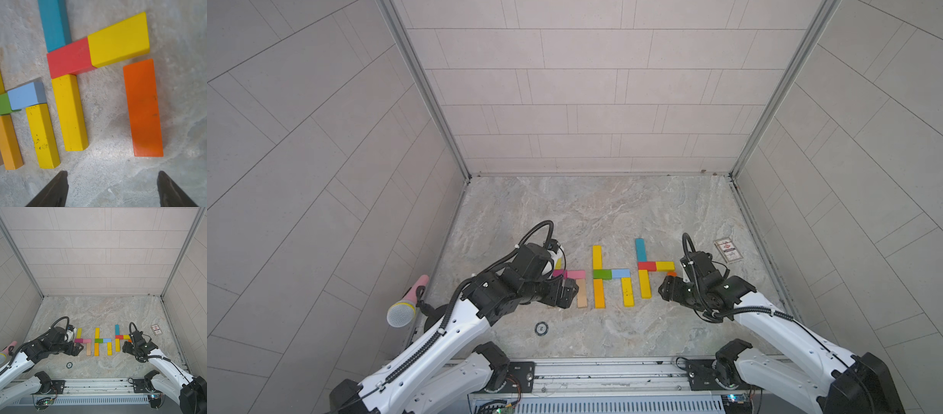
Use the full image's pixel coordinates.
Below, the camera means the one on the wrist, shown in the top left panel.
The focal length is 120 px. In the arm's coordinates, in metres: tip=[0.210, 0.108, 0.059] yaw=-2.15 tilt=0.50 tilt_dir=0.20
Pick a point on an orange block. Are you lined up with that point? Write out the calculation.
Orange block: at (143, 107)
Spot straight below the gripper: (126, 149)
Offset right in the picture ≈ 0.020 m
Offset up in the picture ≈ 0.050 m
Picture right, in the arm's axes = (cos(yaw), sin(yaw)) = (cos(-2.15), sin(-2.15)) = (-0.547, -0.837)
Picture up, in the arm's axes = (-sin(yaw), cos(yaw)) = (0.837, -0.547)
Move = offset right × picture right + offset up × picture up = 0.020 × (-0.547, -0.837) + 0.050 × (0.837, -0.547) = (0.031, -0.044) m
Goal = tip + move = (0.210, 0.108) + (0.031, -0.044) = (0.241, 0.064) m
Distance to move = √(0.031² + (-0.044)²) = 0.054 m
Lined up (within 0.02 m)? 0.054 ≥ 0.02, so no
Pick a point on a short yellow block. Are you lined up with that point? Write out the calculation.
Short yellow block: at (118, 39)
Spot straight below the gripper: (126, 149)
Offset right in the picture ≈ -0.006 m
Offset up in the picture ≈ 0.113 m
Picture right, in the arm's axes = (cos(yaw), sin(yaw)) = (cos(-2.15), sin(-2.15)) = (-0.547, -0.837)
Picture up, in the arm's axes = (-sin(yaw), cos(yaw)) = (0.837, -0.547)
Move = offset right × picture right + offset up × picture up = -0.006 × (-0.547, -0.837) + 0.113 × (0.837, -0.547) = (0.098, -0.057) m
Goal = tip + move = (0.210, 0.108) + (0.098, -0.057) = (0.308, 0.051) m
Distance to move = √(0.098² + (-0.057)²) = 0.113 m
Lined up (within 0.02 m)? 0.113 ≥ 0.02, so no
